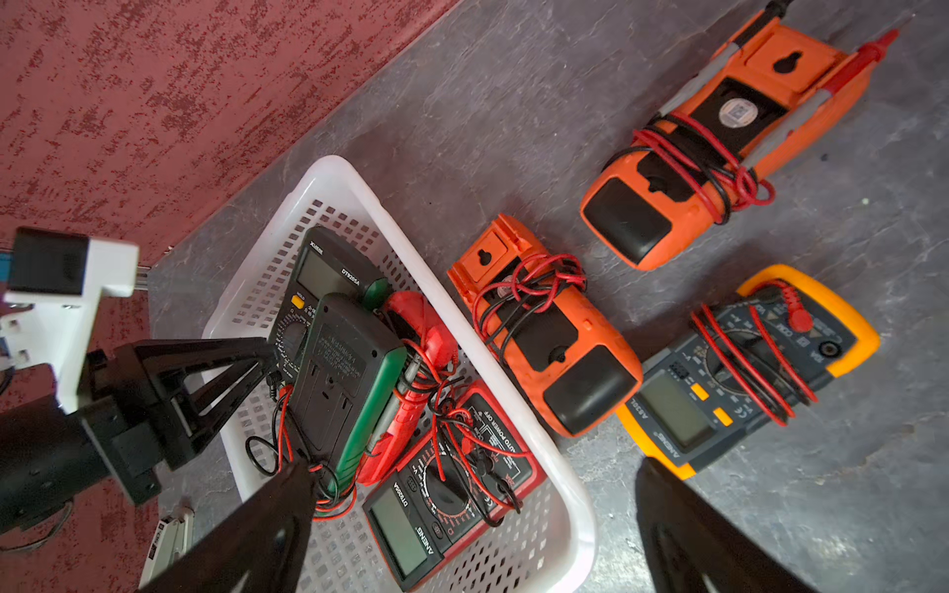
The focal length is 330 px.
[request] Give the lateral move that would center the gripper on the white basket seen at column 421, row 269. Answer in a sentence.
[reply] The side offset from the fingertips to the white basket seen at column 421, row 269 works out to 1.4 inches to the left.
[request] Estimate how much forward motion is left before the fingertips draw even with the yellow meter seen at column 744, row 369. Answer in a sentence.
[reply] The gripper's remaining advance to be level with the yellow meter seen at column 744, row 369 is 3.8 inches.
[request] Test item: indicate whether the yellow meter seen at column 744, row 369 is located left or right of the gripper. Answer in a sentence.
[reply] To bring the tool in line with the yellow meter seen at column 744, row 369, nudge it right.
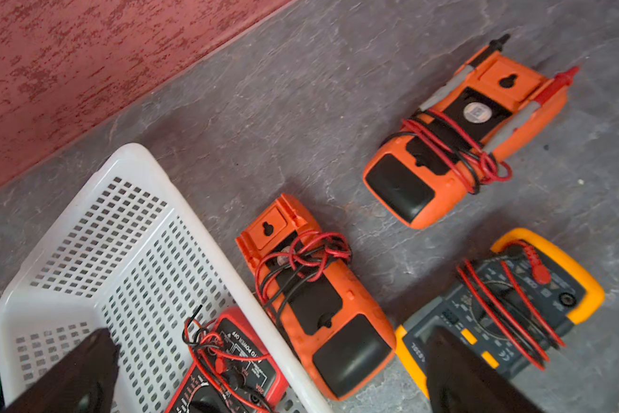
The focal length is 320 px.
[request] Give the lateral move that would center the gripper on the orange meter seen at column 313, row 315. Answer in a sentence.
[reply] The side offset from the fingertips to the orange meter seen at column 313, row 315 works out to 1.6 inches to the right.
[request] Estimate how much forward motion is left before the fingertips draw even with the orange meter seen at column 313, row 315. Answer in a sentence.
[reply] The gripper's remaining advance to be level with the orange meter seen at column 313, row 315 is 5.0 inches.
